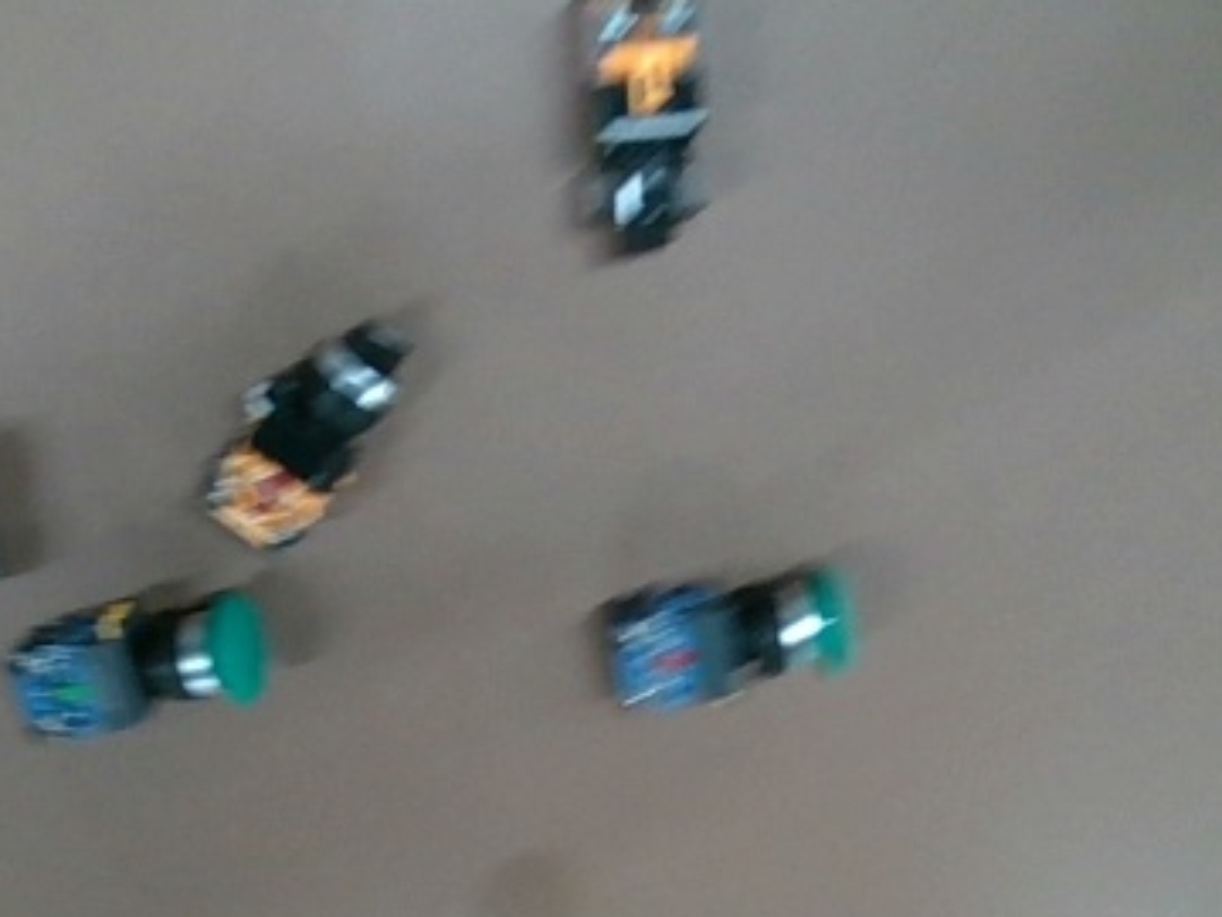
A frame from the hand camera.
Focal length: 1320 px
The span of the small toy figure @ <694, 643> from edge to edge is 0.033m.
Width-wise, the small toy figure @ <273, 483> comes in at 0.037m.
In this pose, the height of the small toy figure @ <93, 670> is 0.033m.
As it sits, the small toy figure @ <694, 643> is 0.030m tall.
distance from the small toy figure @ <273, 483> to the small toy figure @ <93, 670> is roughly 0.088m
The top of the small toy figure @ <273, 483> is 0.027m above the tabletop.
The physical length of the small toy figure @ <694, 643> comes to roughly 0.083m.
